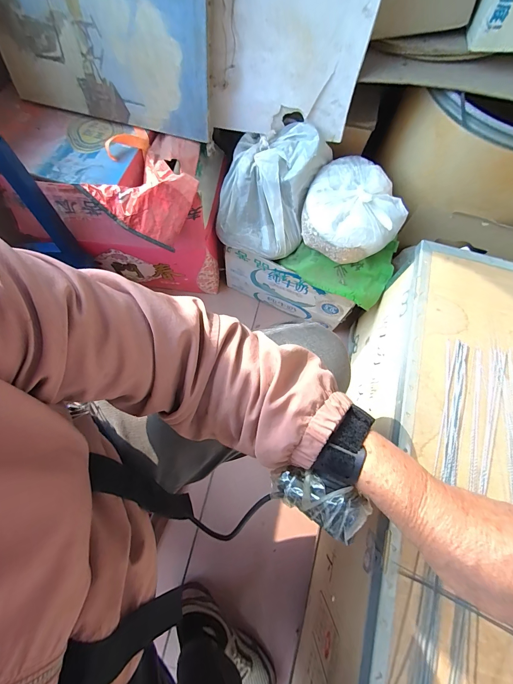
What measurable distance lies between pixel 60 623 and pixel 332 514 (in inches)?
7.78

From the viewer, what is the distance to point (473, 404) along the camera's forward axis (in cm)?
46.8

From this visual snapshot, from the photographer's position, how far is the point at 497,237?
657mm

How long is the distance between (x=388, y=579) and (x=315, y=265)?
1.715 feet

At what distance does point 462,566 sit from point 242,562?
66.7 centimetres

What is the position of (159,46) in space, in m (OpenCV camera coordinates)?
(-0.166, -0.500, 0.468)

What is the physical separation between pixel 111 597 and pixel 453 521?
0.26m

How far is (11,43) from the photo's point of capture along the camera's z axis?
49.0 cm

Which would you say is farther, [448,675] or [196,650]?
[196,650]

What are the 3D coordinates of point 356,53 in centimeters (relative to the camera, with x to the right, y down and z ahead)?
(15.9, -47.1, 47.1)

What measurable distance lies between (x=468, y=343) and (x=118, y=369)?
19.80 inches

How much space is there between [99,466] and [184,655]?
0.48 meters

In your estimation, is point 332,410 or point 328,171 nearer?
point 332,410

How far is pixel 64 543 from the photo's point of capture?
205 mm

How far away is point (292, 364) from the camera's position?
0.907 ft

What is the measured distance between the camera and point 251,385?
26.4cm

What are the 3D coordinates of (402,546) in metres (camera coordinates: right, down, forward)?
(0.184, 0.258, 0.419)

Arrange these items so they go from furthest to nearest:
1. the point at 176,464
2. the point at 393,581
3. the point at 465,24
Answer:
the point at 465,24
the point at 393,581
the point at 176,464

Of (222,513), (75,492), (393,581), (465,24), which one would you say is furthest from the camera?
(222,513)

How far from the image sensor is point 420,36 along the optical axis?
496mm

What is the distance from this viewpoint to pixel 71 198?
0.54 m

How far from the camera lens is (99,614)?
23.6cm

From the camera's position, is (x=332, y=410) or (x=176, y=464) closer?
(x=332, y=410)
